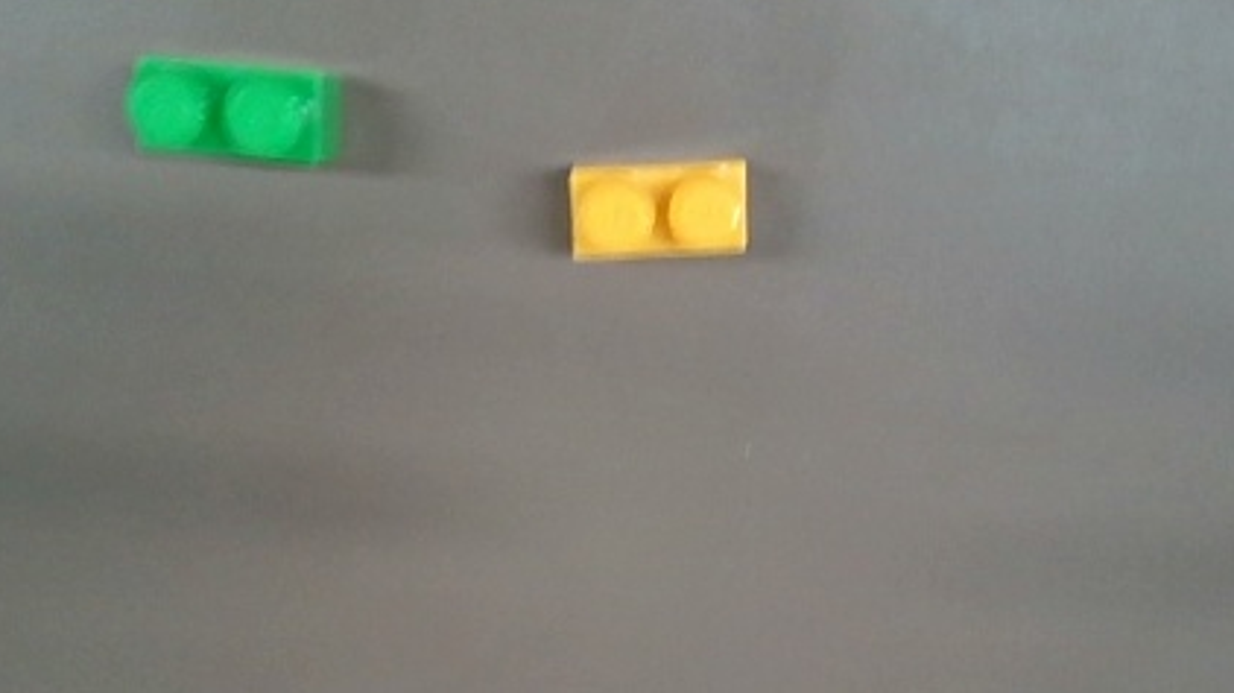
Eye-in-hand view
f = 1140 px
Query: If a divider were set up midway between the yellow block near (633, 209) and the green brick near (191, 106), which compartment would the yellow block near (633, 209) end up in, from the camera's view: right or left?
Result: right
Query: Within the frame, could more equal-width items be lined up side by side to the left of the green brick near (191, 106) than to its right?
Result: no
